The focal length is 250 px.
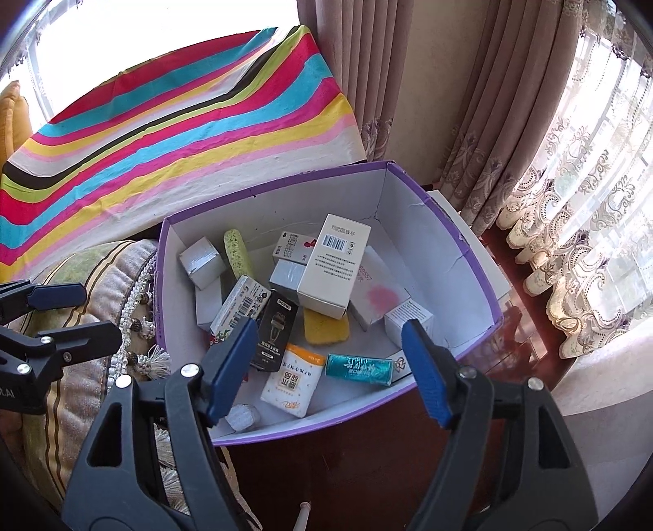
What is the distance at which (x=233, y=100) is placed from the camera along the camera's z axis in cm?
43.7

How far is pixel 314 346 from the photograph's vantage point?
27.9 cm

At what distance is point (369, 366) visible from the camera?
235 mm

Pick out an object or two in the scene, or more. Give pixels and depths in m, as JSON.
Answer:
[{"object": "purple-rimmed cardboard box", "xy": [469, 262], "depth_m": 0.236}, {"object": "teal pack", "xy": [359, 369], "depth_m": 0.237}, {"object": "green sponge", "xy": [236, 253], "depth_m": 0.264}, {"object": "bright striped cloth", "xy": [183, 134], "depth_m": 0.360}, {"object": "yellow sponge", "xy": [327, 326], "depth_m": 0.266}, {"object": "tall white carton", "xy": [332, 265], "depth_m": 0.246}]

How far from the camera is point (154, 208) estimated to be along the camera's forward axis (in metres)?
0.260

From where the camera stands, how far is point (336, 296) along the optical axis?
0.764 feet

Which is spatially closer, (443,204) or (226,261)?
(226,261)

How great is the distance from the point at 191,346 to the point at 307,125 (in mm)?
347

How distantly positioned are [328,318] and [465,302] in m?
0.156

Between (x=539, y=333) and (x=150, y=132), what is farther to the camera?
(x=539, y=333)

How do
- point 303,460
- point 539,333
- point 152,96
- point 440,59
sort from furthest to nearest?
point 539,333 → point 303,460 → point 440,59 → point 152,96

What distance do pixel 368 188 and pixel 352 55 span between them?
14.45 inches

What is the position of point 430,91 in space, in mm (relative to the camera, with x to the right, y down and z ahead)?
(325, -530, 646)

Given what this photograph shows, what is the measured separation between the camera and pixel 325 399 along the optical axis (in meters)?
0.251

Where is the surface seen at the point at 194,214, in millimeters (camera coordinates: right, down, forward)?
(-158, -46, 258)

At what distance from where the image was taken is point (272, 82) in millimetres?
403

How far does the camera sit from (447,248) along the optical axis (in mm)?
265

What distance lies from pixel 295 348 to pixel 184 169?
284 millimetres
